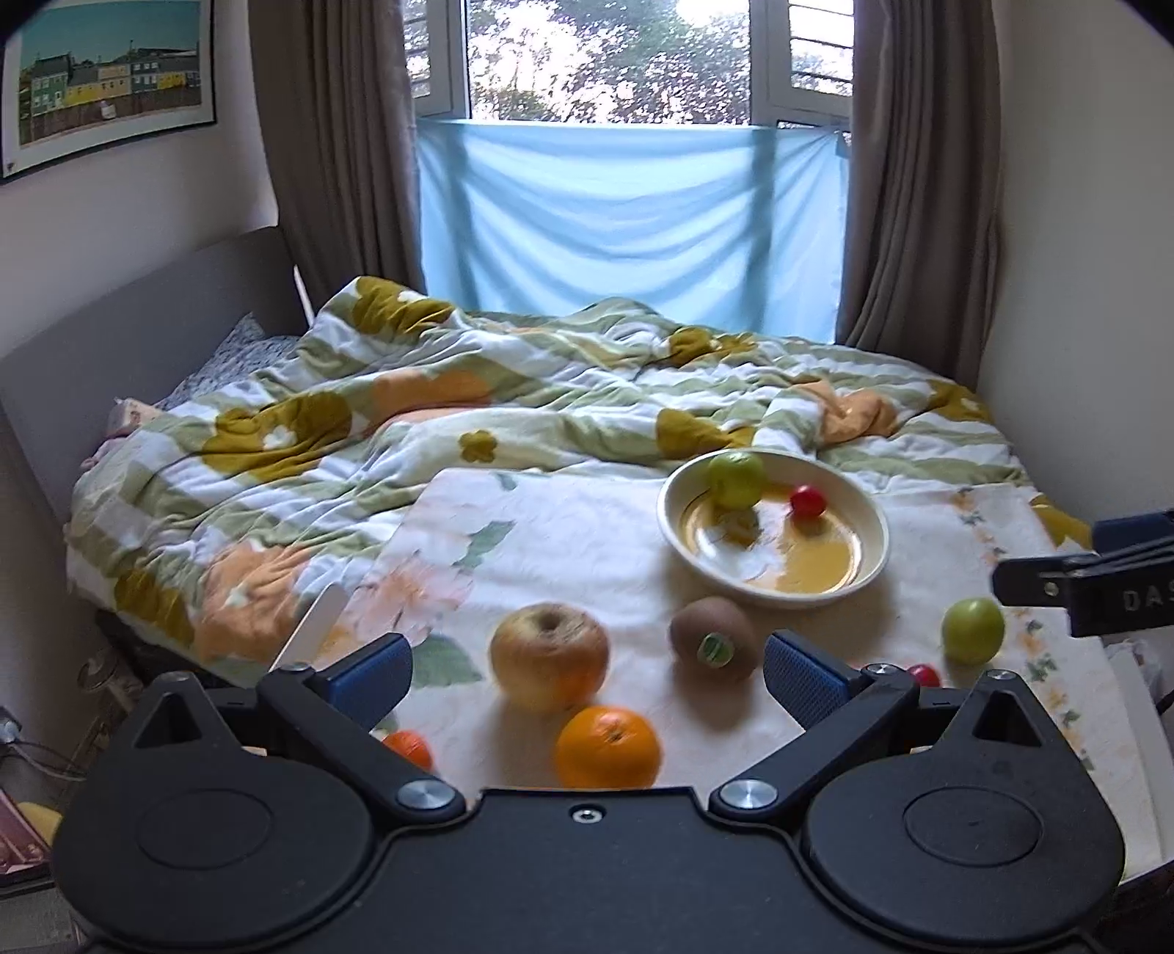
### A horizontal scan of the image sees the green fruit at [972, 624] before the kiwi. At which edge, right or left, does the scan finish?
left

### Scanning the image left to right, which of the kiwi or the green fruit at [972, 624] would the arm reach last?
the green fruit

